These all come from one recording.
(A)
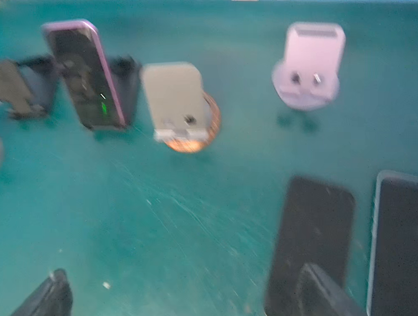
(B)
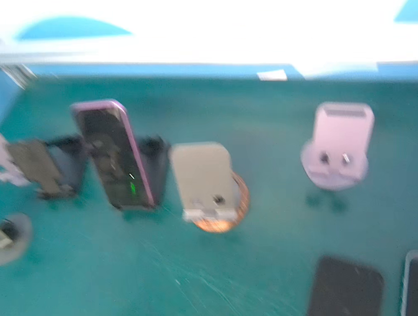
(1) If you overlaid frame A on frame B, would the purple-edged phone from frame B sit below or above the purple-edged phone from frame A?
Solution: below
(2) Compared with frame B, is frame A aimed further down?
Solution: yes
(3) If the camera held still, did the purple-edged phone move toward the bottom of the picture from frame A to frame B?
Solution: yes
